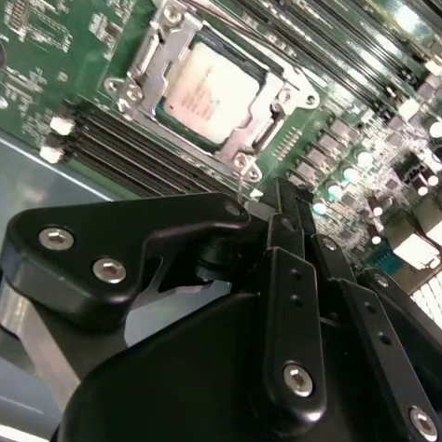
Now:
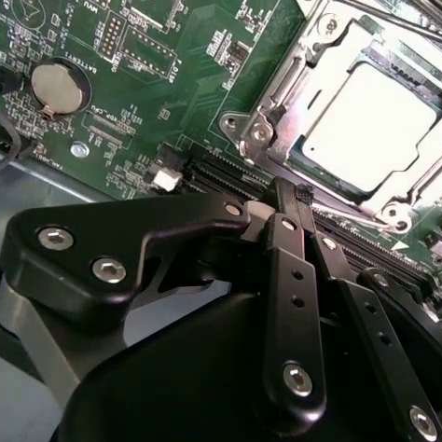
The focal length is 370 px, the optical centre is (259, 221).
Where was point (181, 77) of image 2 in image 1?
[73, 49]
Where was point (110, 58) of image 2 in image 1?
[18, 30]
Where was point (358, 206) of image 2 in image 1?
[214, 156]
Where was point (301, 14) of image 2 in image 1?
[153, 4]
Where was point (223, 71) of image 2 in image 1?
[103, 45]
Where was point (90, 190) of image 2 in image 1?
[10, 137]
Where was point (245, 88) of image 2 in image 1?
[120, 58]
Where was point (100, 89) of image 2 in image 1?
[12, 54]
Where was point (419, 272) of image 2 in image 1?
hidden
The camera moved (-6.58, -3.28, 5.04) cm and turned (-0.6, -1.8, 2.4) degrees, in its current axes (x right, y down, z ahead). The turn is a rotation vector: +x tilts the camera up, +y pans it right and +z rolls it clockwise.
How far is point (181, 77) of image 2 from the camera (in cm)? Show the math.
Match in image 1: (73, 49)
Lens distortion: small
With the camera's turn undone = (73, 49) rotated by (0.6, 1.8, -2.4) degrees = (79, 55)
Parallax in x = 79 - 181 = -102 px
Pixels from centre = 79 - 259 = -180 px
Depth = (focal length * move right - pixels from centre * move ahead) / parallax = (370 * (-6.58) - (-180) * 5.04) / (-102) = (-2434.6 - (-907.2)) / (-102) = -1527.4 / (-102) = 15.0 cm
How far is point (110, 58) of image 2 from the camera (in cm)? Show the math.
Match in image 1: (18, 30)
Lens distortion: small
With the camera's turn undone = (18, 30) rotated by (0.6, 1.8, -2.4) degrees = (25, 39)
Parallax in x = 25 - 110 = -85 px
Pixels from centre = 25 - 259 = -234 px
Depth = (focal length * move right - pixels from centre * move ahead) / parallax = (370 * (-6.58) - (-234) * 5.04) / (-85) = (-2434.6 - (-1179.36)) / (-85) = -1255.24 / (-85) = 14.8 cm
